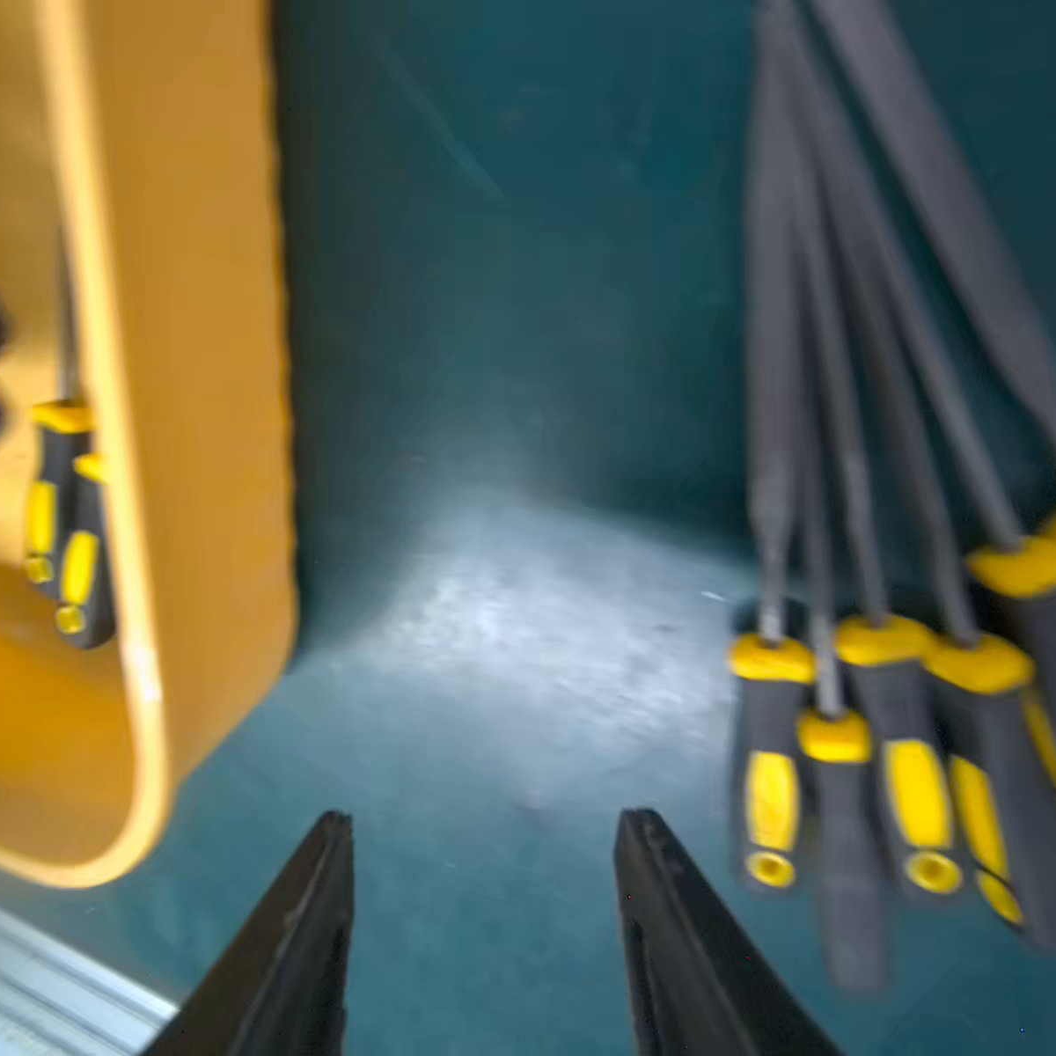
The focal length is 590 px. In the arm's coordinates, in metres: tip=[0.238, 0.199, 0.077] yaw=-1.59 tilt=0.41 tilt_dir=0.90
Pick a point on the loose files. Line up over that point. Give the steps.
Loose files: pixel (935, 641)
Where the gripper would land: (545, 665)
Gap right in the image ≈ 0.084 m
Gap up in the image ≈ 0.021 m
Image right, in the arm's axes = (cos(yaw), sin(yaw)) = (cos(-1.59), sin(-1.59)) = (-0.019, -1.000)
Image up, in the arm's axes = (-sin(yaw), cos(yaw)) = (1.000, -0.019)
Move = gap right × image right + gap up × image up = 0.084 × (-0.019, -1.000) + 0.021 × (1.000, -0.019) = (0.019, -0.084) m
Goal = tip + move = (0.238, 0.199) + (0.019, -0.084) = (0.257, 0.115) m
Distance to move = √(0.019² + (-0.084)²) = 0.086 m
Already lined up (within 0.02 m)? 0.086 ≥ 0.02, so no
